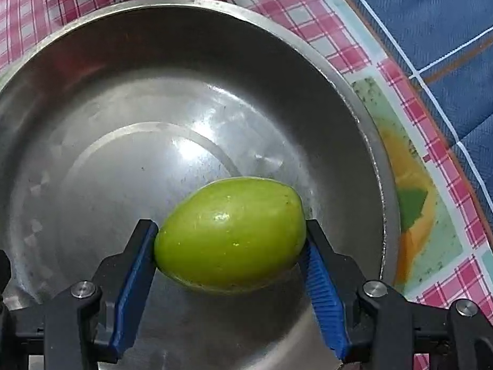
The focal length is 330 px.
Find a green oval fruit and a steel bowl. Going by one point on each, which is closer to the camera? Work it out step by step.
Green oval fruit: pixel (236, 233), depth ≈ 9.2 cm
Steel bowl: pixel (147, 101), depth ≈ 18.3 cm
Depths: 9.2 < 18.3
Closer: green oval fruit
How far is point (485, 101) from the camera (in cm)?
16.0
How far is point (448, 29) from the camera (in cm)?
17.7
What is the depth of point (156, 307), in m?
0.15
